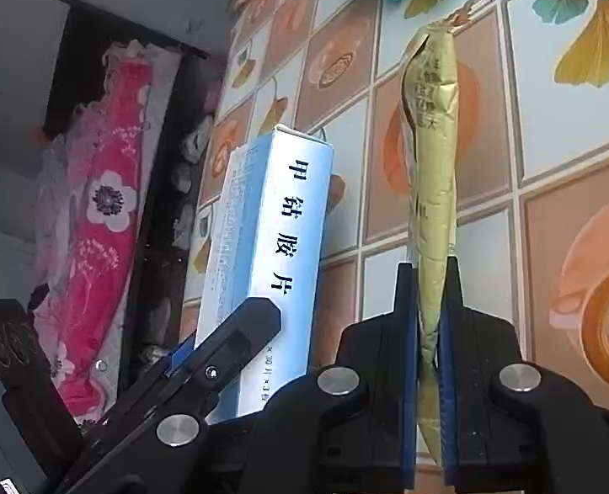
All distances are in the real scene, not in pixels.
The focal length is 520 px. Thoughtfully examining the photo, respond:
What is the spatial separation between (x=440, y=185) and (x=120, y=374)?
6.972 ft

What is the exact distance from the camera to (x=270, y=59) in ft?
1.544

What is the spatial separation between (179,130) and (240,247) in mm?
2364

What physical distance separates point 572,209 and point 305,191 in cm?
11.6

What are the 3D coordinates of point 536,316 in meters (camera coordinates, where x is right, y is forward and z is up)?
(0.075, 0.160, -0.025)

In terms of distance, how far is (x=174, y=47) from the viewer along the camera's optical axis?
2313 millimetres

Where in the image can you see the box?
[268,237]

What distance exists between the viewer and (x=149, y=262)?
2.324 metres

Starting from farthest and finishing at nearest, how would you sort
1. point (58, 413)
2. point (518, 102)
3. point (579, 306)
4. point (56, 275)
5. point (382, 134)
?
point (56, 275) > point (382, 134) > point (58, 413) > point (518, 102) > point (579, 306)

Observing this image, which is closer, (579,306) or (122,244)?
(579,306)

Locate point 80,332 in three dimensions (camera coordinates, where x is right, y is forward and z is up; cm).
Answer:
(-89.6, 191.1, -36.4)

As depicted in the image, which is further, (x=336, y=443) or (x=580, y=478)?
(x=336, y=443)

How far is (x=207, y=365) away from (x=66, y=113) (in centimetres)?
320.5

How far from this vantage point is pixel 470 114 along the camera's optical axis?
0.210 meters

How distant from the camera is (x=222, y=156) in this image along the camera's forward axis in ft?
1.668

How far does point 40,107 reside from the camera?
3049 mm

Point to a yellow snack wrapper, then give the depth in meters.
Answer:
[432,170], 0.105 meters

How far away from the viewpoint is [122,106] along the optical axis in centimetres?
218.1

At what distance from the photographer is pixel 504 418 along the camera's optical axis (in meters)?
0.075
